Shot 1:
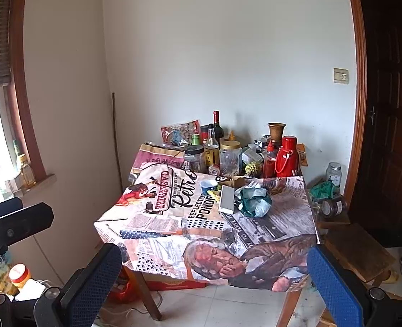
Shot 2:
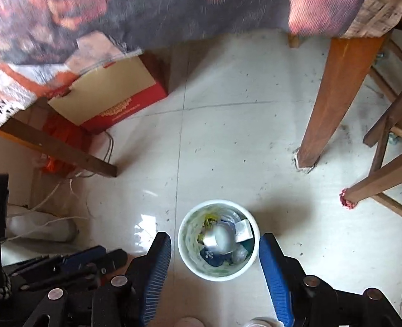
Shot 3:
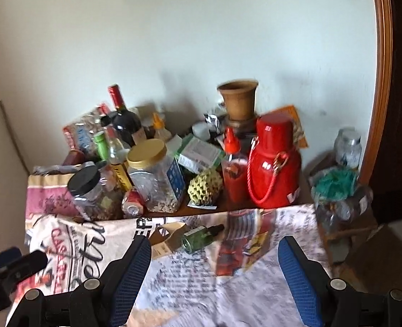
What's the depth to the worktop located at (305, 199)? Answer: 42.6 cm
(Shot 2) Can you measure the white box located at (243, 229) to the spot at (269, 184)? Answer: 17.5 cm
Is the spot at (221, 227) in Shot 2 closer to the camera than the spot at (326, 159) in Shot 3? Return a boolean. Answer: true
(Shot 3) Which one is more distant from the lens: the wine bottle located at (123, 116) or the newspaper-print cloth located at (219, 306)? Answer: the wine bottle
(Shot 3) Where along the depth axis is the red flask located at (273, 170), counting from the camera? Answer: 37.4 cm
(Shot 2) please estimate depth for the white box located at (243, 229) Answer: 51.2 cm
